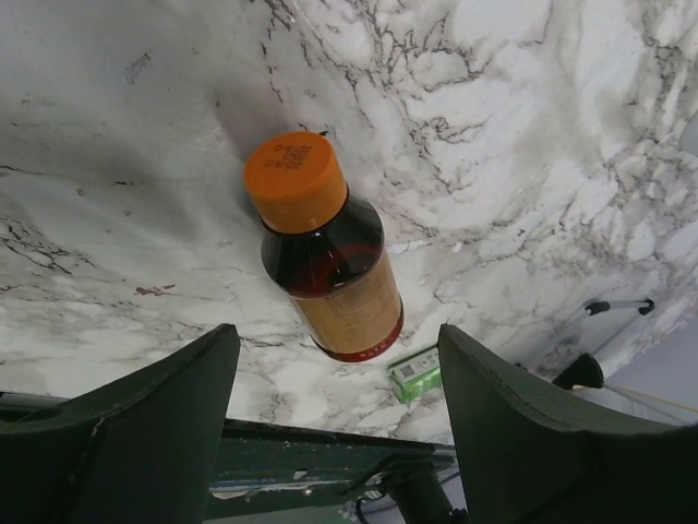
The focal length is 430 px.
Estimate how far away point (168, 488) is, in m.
0.092
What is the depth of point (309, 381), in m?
0.279
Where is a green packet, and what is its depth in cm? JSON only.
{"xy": [416, 373], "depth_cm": 30.4}
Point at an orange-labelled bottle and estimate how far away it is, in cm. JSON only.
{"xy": [323, 251], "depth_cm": 13.7}
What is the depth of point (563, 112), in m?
0.193
